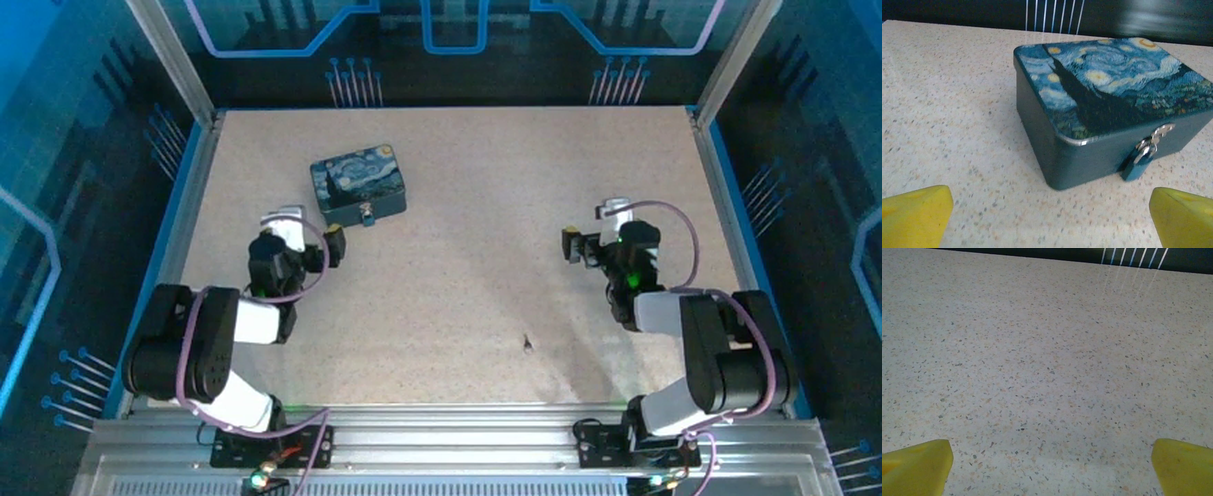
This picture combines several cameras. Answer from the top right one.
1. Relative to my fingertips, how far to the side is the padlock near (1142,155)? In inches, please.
right 3 inches
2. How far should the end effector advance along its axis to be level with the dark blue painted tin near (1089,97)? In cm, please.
~8 centimetres
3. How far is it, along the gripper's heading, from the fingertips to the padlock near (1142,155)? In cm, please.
~7 centimetres
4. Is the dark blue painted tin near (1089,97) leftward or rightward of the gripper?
right
